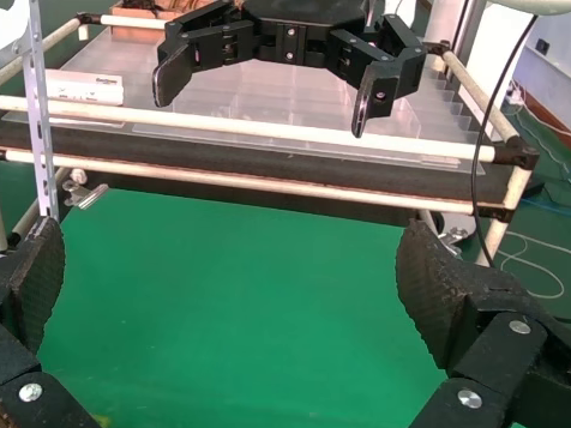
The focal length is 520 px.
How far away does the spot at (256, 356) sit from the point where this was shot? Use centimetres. about 59.9 centimetres
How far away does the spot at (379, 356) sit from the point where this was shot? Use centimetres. about 62.9 centimetres
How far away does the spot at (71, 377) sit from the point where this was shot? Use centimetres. about 53.0 centimetres
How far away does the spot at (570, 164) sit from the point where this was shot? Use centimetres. about 276.4 centimetres
